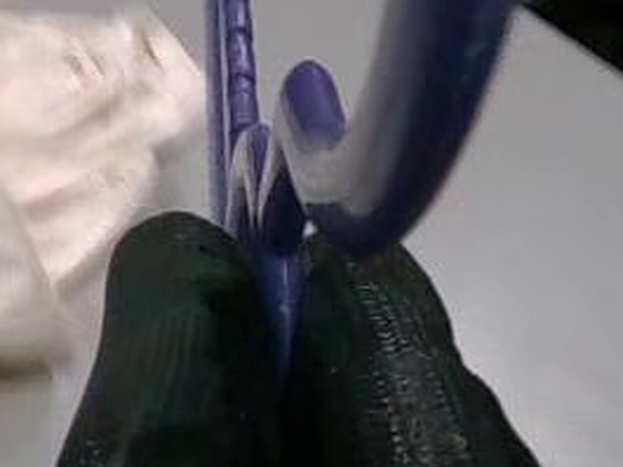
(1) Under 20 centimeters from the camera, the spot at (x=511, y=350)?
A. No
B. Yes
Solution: A.
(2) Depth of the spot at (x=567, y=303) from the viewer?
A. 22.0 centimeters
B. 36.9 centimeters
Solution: B.
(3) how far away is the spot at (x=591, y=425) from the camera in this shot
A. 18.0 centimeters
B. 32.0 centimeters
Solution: B.
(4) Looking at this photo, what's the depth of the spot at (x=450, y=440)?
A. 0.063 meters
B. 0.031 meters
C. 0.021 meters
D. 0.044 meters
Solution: A.
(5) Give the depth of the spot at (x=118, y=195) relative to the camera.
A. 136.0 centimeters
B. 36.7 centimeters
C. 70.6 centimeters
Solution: B.
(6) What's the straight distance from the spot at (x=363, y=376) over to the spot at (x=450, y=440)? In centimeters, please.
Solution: 0.7 centimeters.
